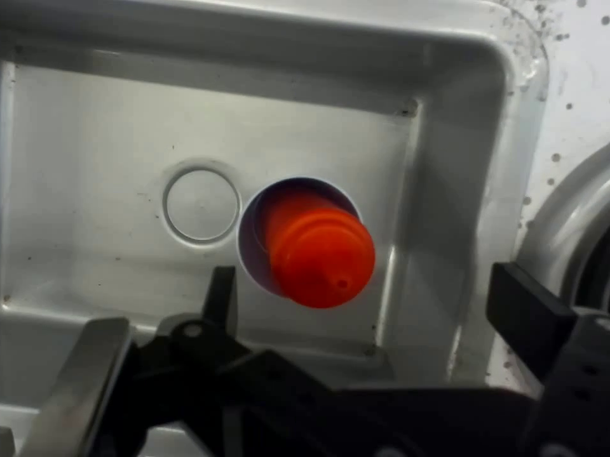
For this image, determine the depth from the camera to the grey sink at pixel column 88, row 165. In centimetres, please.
It's roughly 23.8 cm from the lens.
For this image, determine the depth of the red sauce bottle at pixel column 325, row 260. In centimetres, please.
It's roughly 14.7 cm from the lens.
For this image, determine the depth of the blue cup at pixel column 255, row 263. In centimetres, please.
It's roughly 17.9 cm from the lens.
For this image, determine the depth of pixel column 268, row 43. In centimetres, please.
It's roughly 19.6 cm from the lens.
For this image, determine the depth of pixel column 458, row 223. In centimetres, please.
It's roughly 19.0 cm from the lens.
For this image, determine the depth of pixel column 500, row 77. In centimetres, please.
It's roughly 17.0 cm from the lens.
